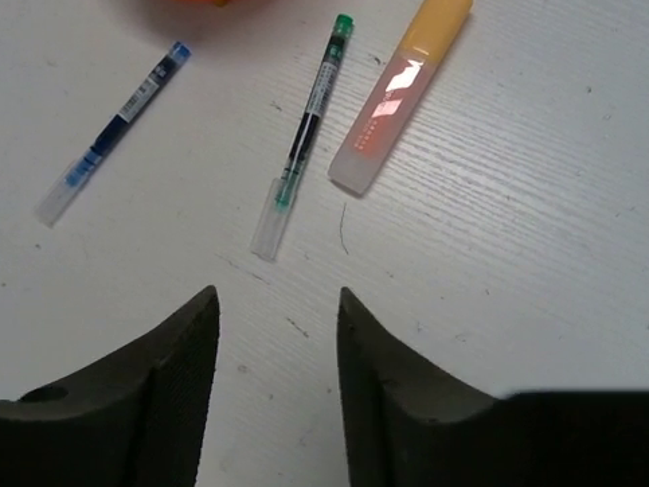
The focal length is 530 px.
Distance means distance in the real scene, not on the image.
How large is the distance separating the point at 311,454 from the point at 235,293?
3.81 inches

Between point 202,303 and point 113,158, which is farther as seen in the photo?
point 113,158

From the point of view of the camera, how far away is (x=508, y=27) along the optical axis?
0.920 ft

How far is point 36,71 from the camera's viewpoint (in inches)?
13.28

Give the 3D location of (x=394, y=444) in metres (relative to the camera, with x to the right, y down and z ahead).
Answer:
(0.008, 0.022, 0.058)

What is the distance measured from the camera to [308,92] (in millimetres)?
300

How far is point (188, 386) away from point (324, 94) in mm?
220

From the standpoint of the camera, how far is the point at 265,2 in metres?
0.31

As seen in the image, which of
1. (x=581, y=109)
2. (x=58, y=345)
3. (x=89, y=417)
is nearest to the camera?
(x=89, y=417)

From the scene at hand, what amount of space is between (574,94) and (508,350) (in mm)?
134

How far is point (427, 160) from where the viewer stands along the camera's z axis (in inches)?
11.17

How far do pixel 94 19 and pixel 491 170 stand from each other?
264 millimetres

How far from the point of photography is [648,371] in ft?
0.84

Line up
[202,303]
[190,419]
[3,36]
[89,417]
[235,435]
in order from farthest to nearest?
[3,36]
[235,435]
[202,303]
[190,419]
[89,417]

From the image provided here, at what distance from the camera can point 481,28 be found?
28.3 cm

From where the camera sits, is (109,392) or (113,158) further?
(113,158)

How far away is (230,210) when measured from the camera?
11.96 inches

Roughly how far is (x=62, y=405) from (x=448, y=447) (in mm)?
51

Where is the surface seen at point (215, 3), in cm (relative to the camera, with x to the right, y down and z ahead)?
(-6.6, -14.6, 31.5)

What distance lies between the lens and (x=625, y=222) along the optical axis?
0.26 metres

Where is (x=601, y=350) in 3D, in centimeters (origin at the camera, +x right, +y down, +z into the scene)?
(13.5, 5.2, 26.1)

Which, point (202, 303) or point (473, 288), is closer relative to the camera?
point (202, 303)

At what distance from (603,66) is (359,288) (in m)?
0.17
